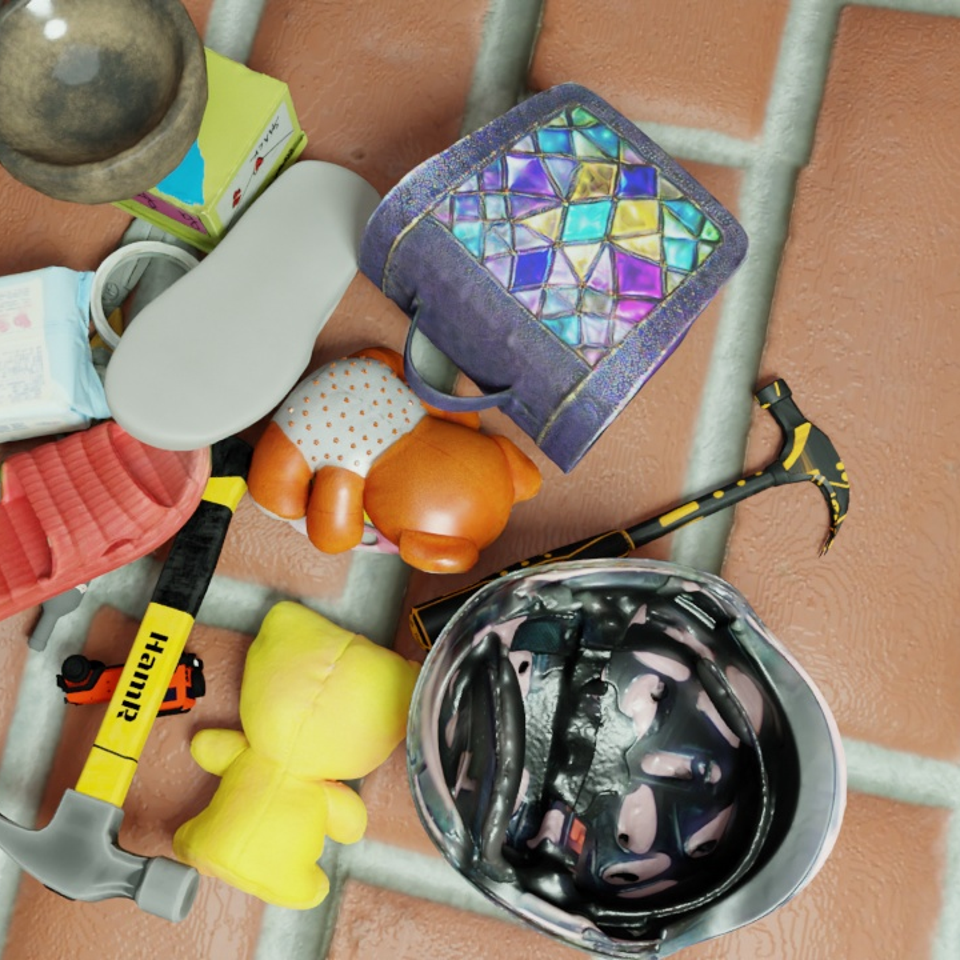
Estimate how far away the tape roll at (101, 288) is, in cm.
91.1
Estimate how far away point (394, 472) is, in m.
0.786
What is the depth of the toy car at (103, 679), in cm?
85.1
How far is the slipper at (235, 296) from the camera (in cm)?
87.1
